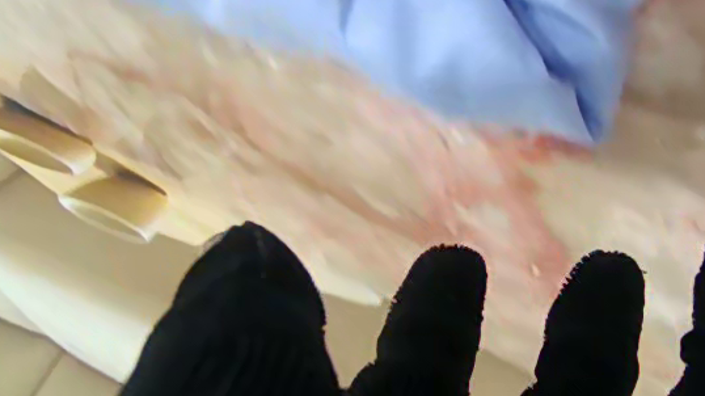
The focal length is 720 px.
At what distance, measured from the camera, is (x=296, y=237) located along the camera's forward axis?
0.57 metres

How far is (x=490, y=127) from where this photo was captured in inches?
11.99

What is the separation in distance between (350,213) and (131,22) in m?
0.17

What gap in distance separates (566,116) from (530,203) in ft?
0.42

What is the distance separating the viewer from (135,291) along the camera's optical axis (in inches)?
26.85

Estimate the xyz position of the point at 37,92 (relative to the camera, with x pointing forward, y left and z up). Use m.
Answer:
(0.728, 0.295, 0.099)

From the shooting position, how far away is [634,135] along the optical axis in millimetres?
253

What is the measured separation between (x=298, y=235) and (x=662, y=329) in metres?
0.30

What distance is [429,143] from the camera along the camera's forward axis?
13.67 inches

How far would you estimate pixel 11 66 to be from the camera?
71.4 cm

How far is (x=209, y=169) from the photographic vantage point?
1.899ft

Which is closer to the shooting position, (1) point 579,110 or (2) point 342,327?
(1) point 579,110

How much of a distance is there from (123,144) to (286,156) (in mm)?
265

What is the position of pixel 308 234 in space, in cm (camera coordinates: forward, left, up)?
(54.8, 3.0, -2.8)

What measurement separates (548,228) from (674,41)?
139mm

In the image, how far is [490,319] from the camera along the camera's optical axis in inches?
18.06

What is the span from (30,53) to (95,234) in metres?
0.19

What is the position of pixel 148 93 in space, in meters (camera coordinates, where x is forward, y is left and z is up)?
(0.532, 0.141, 0.073)

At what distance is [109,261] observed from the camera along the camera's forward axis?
71.8cm
